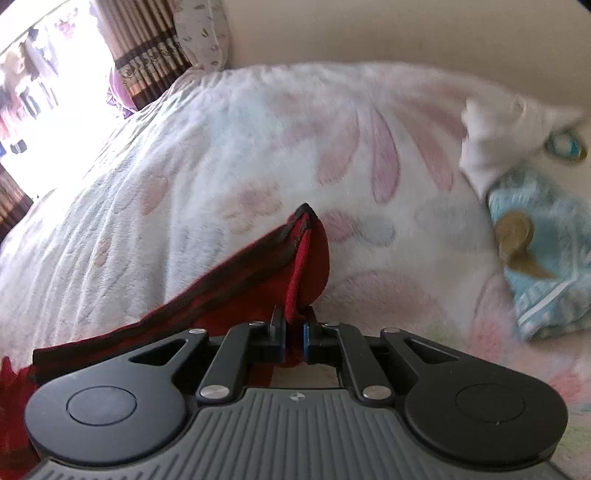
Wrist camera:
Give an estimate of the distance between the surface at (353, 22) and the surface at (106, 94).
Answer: 2.099m
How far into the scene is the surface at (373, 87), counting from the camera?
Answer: 0.346m
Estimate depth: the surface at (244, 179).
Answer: 0.288m
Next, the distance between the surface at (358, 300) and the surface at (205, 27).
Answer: 1.986m
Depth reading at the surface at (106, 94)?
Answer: 1.693m
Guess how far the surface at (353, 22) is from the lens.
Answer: 0.876m
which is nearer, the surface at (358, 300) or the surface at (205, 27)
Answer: the surface at (358, 300)
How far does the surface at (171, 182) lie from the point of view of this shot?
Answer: 0.373m
